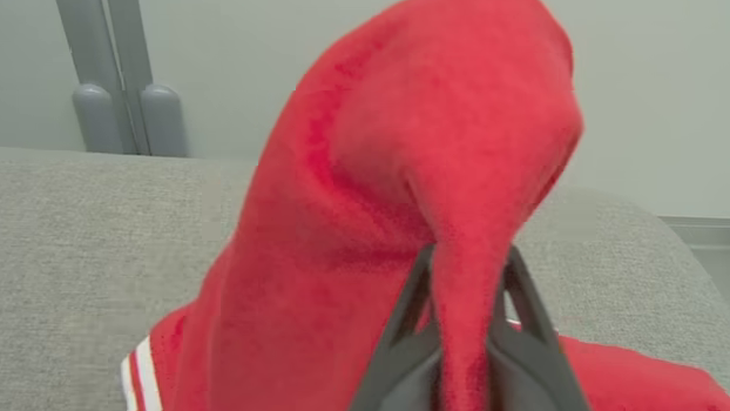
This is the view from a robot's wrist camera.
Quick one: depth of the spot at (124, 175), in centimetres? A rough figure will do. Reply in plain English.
The z-distance from the camera to the spot at (124, 175) is 38 centimeters.
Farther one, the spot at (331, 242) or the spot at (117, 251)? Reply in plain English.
Between the spot at (117, 251) and the spot at (331, 242), the one that lies farther from the camera is the spot at (117, 251).
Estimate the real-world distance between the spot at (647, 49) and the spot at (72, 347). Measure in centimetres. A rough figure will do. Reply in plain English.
Going straight from the spot at (647, 49) to the spot at (72, 347) covers 67 centimeters.
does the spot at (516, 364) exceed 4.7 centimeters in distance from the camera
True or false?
True.
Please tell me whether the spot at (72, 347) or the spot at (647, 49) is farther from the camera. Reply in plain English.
Comparing how far the spot at (72, 347) and the spot at (647, 49) are from the camera, the farther is the spot at (647, 49).
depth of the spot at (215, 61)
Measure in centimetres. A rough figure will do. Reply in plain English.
Relative to the camera, the spot at (215, 61) sits at a depth of 67 centimeters.
